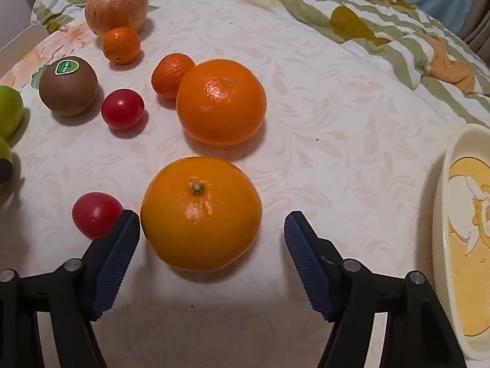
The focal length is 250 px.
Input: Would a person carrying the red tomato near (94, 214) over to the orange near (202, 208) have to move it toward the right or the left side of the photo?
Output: Right
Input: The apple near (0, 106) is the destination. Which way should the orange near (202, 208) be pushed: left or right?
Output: Left
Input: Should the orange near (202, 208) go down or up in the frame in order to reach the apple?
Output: Up
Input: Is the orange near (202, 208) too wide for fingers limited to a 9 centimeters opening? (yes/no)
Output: No
